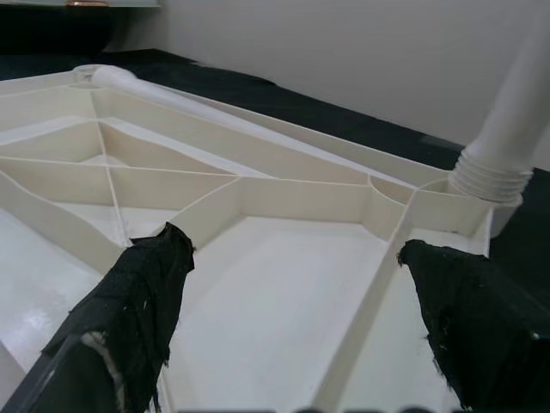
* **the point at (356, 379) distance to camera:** 0.15 m.
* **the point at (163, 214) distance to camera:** 0.26 m.
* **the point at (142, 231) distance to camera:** 0.23 m.
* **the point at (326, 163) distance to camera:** 0.29 m.
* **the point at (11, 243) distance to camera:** 0.21 m.
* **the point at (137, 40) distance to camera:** 0.81 m.
